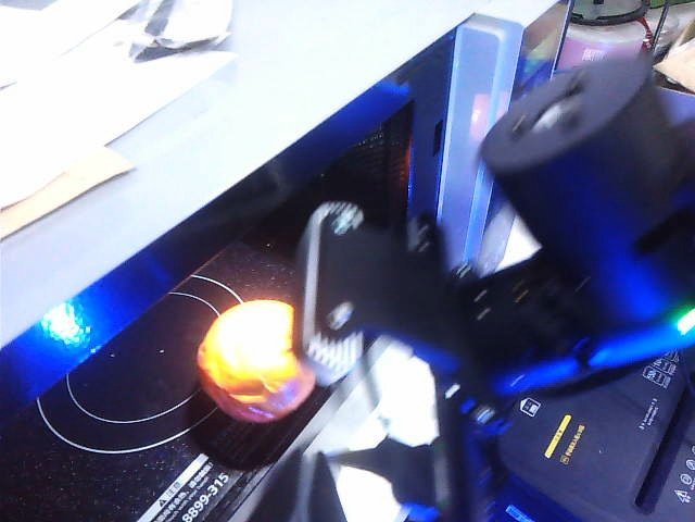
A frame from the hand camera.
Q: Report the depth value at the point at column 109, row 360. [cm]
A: 38.6
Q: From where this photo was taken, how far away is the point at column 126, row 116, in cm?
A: 20.4
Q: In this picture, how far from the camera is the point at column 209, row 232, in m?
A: 0.179
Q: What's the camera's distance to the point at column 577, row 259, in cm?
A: 16.5
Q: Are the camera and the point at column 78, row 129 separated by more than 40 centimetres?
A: No.
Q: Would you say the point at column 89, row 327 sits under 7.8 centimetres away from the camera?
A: No.
